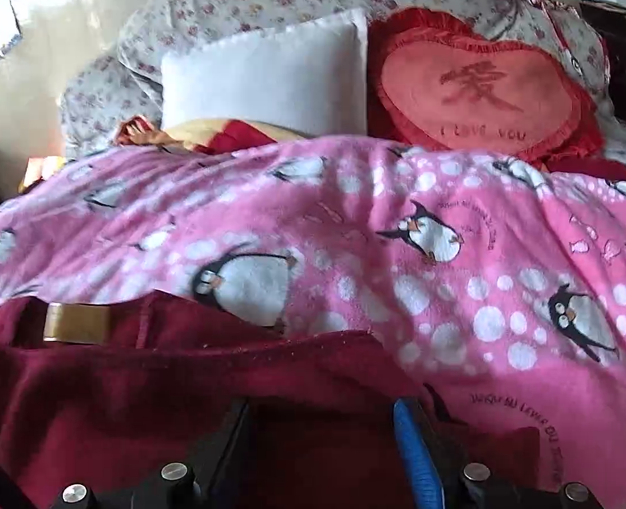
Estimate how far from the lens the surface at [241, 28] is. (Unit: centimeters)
Roughly 60.0cm.
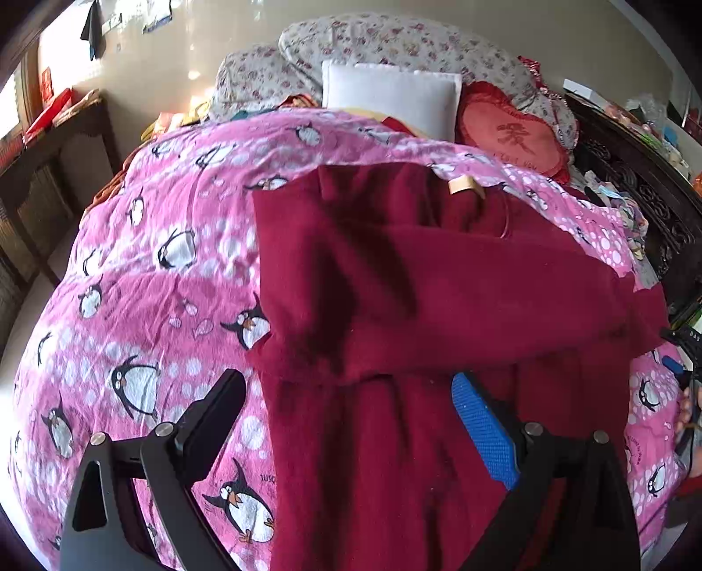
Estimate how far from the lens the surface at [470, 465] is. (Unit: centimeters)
Roughly 14.3cm.
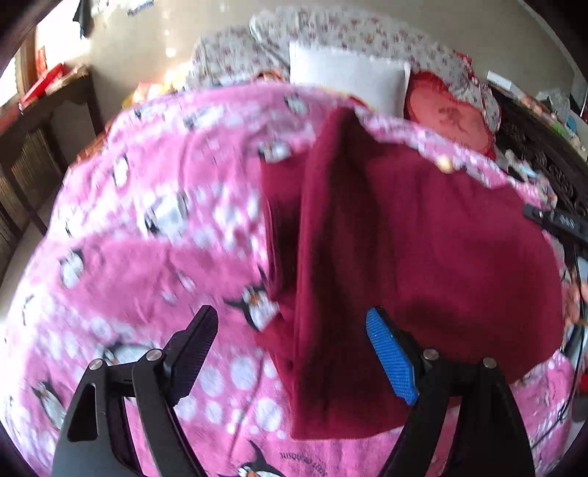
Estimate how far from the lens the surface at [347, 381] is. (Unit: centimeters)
Roughly 11.4cm.
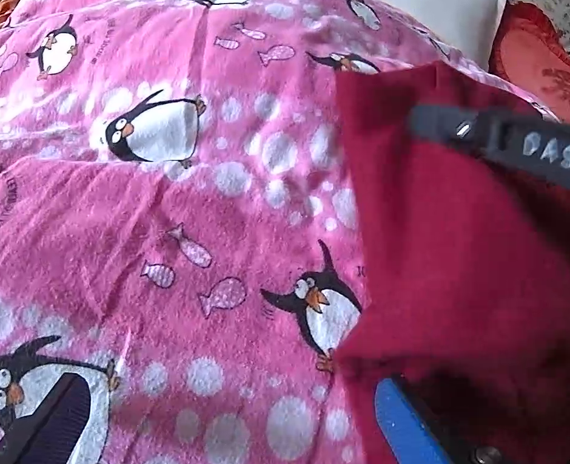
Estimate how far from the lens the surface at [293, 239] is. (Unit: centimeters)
Roughly 17.3cm.
